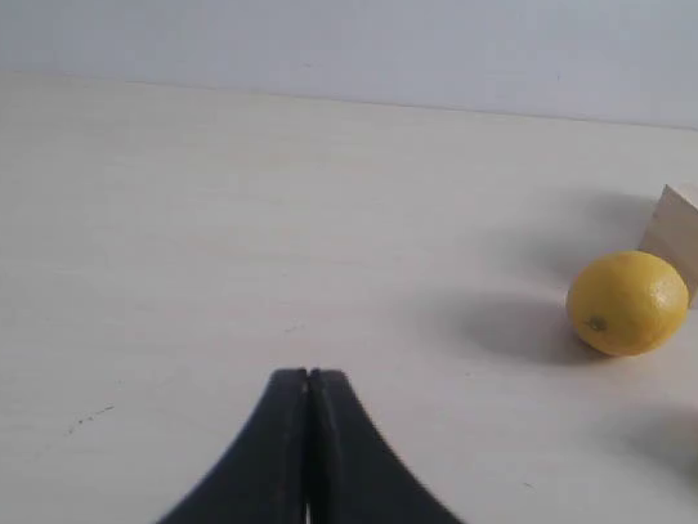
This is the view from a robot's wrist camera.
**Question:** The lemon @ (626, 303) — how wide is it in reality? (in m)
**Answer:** 0.064 m

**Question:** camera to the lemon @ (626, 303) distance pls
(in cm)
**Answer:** 34.9 cm

